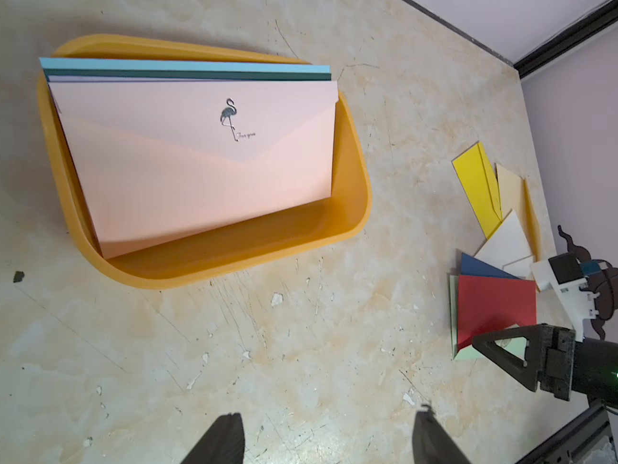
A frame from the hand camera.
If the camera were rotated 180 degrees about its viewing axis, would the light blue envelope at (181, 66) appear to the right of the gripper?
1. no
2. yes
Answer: 2.
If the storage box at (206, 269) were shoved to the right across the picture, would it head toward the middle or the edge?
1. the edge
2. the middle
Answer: 2.
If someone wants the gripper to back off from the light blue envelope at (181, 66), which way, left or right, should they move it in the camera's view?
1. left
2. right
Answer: 2.
